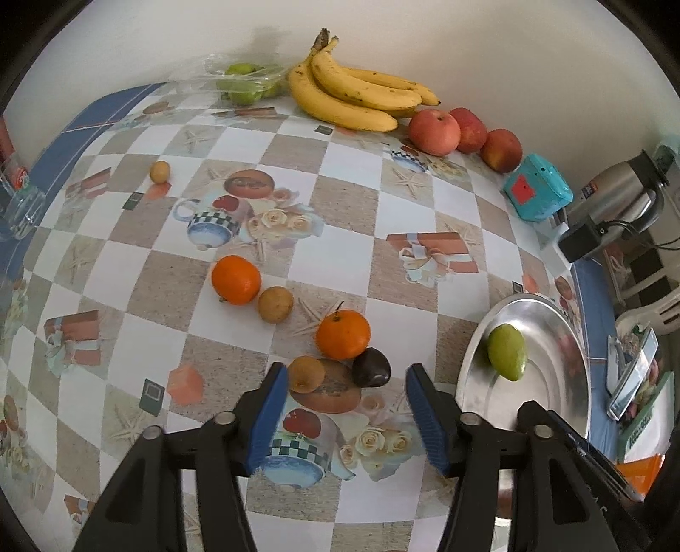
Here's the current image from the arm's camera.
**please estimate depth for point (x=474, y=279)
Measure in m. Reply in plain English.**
Along the camera's viewing axis, point (x=474, y=279) is 0.242 metres out.

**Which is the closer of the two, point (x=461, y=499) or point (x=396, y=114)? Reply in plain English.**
When point (x=461, y=499) and point (x=396, y=114) are compared by distance to the camera, the closer is point (x=461, y=499).

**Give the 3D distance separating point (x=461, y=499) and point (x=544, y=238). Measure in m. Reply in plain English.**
Between point (x=461, y=499) and point (x=544, y=238), the distance is 0.423 metres.

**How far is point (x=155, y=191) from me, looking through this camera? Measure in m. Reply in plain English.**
Point (x=155, y=191) is at a depth of 0.201 metres.

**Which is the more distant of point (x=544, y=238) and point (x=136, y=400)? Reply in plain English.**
Between point (x=544, y=238) and point (x=136, y=400), the more distant from the lens is point (x=544, y=238).

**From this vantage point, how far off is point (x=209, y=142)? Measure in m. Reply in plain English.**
From the lens, point (x=209, y=142) is about 0.235 metres away.

